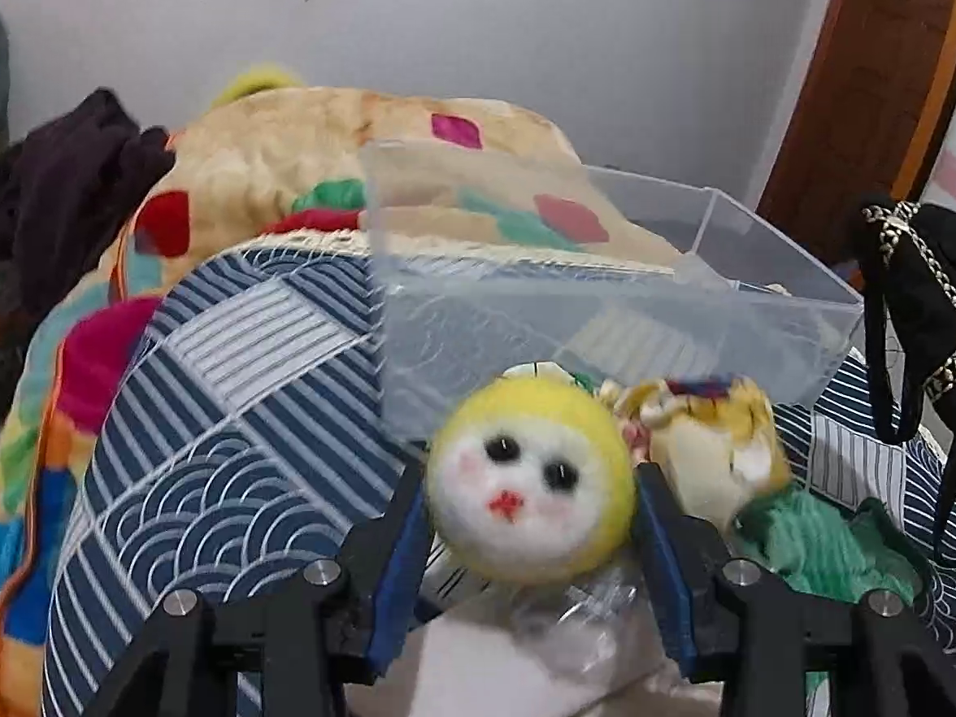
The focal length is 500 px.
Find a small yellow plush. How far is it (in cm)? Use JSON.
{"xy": [528, 470], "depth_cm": 10.3}
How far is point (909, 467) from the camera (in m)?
0.245
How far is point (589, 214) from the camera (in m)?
0.340
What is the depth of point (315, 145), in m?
0.599
